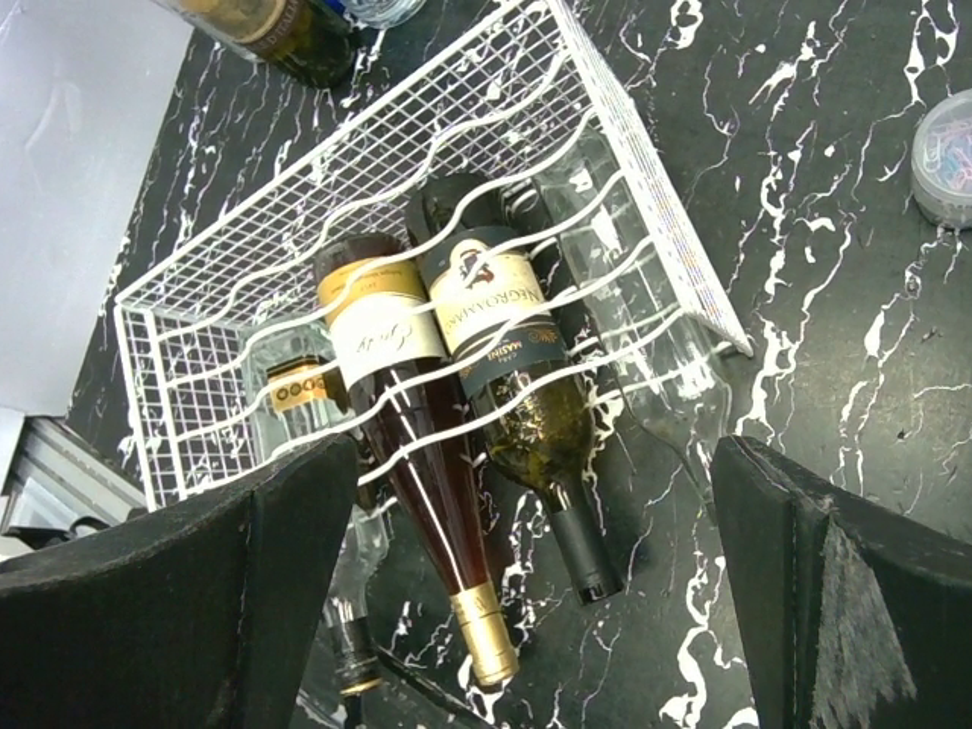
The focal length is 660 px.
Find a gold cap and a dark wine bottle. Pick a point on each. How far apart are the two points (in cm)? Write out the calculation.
Gold cap: pixel (476, 606), depth ≈ 43.4 cm
Dark wine bottle: pixel (538, 439), depth ≈ 40.4 cm
Offset across the image ≈ 12.1 cm
Depth offset = 43.4 - 40.4 = 3.0 cm
Total distance = √(offset across the image² + depth offset²) = √(12.1² + 3.0²) = 12.5 cm
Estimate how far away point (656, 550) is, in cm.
43.1
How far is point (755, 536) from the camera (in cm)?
12.0
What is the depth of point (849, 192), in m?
0.408
